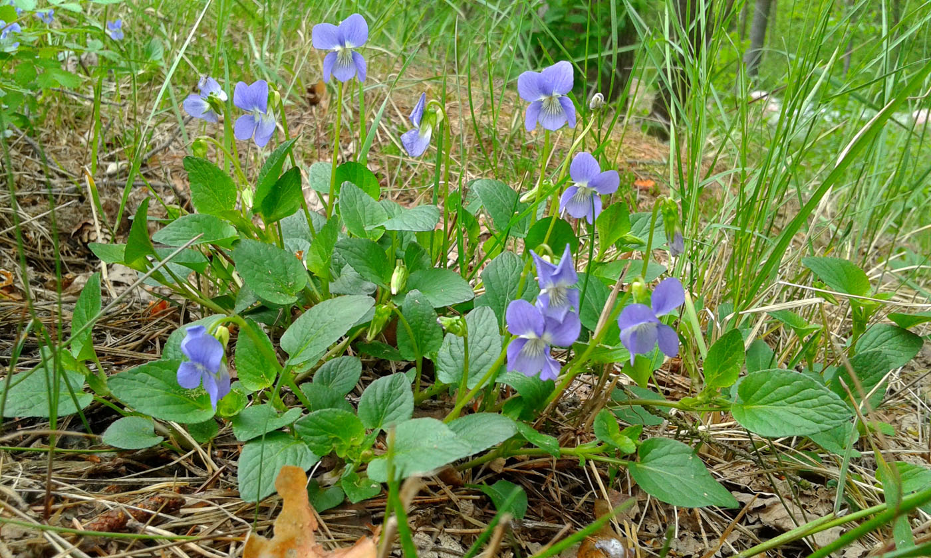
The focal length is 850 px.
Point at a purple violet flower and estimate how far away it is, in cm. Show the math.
Location: (204, 365)
Opposite edges: (192, 325), (216, 407)
Span in pixels = sqrt((216 - 192)^2 + (407 - 325)^2) = 85 px
True span ≈ 2.1 cm
Distance = focal length * true span / span in pixels = 850 * 2.1 / 85 = 21.0 cm
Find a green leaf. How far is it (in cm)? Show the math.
Location: (787, 404)
Opposite edges: (737, 399), (849, 411)
Span in pixels = sqrt((849 - 737)^2 + (411 - 399)^2) = 113 px
True span ≈ 3.1 cm
Distance = focal length * true span / span in pixels = 850 * 3.1 / 113 = 23.3 cm
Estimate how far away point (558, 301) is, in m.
0.213
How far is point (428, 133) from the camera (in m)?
0.290
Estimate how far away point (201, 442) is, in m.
0.252
